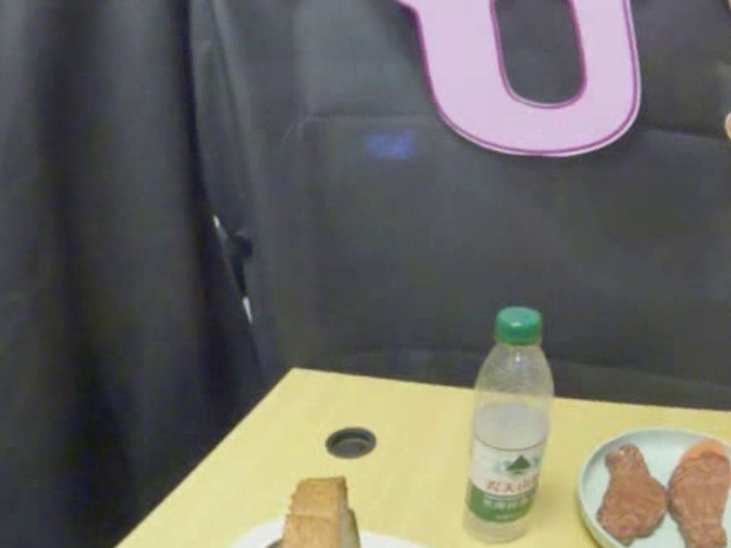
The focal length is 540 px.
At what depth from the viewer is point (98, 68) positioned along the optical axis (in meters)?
0.64

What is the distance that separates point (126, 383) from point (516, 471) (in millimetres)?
558

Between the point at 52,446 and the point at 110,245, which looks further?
the point at 110,245

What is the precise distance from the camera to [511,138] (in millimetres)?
698

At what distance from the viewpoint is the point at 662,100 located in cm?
59.8

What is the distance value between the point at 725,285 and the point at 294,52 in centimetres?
72.0

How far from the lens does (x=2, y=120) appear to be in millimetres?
531

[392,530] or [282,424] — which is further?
[282,424]

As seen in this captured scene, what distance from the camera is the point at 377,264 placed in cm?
81.4

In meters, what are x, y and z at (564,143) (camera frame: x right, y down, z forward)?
(0.263, -0.205, 0.673)

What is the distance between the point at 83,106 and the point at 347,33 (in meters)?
0.38

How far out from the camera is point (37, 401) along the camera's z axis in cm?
57.2

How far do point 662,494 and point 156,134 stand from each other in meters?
0.79

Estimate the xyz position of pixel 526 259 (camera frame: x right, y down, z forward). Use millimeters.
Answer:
(223, -28, 736)

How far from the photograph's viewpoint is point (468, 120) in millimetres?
712

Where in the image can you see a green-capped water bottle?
[509, 427]

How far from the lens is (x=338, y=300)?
0.85m

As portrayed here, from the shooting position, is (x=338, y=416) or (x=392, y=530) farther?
(x=338, y=416)
